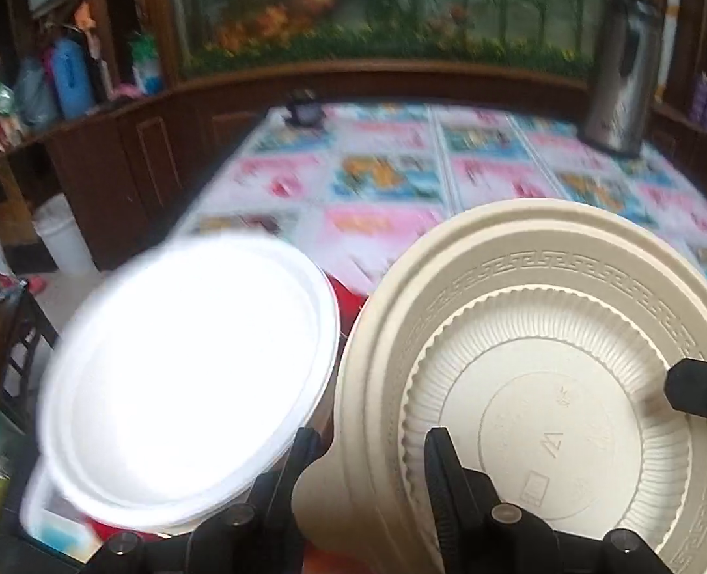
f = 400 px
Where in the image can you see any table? (390,180)
